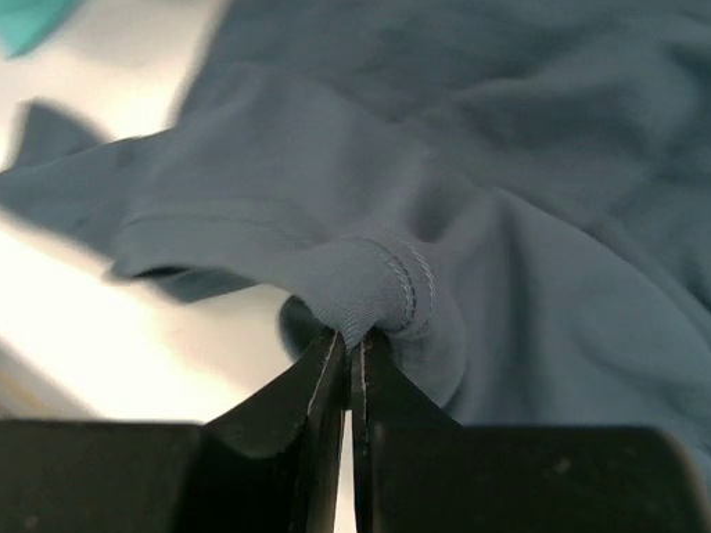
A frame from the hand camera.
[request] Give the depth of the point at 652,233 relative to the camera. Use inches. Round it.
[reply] 10 inches.
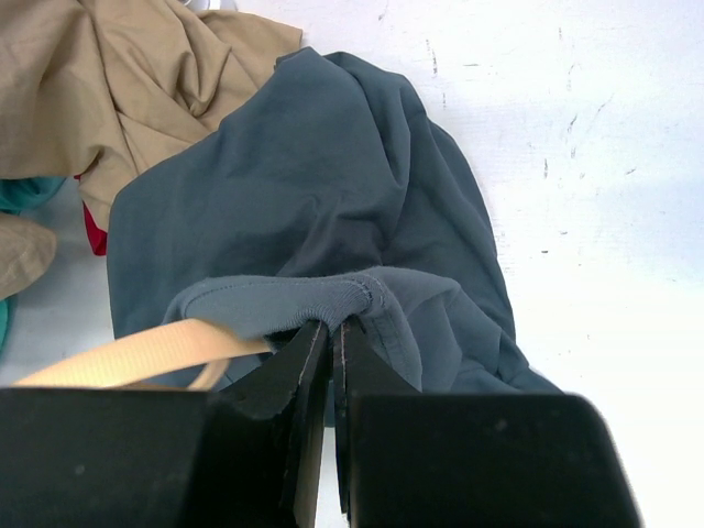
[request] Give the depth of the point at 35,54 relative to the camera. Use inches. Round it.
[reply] 13 inches.
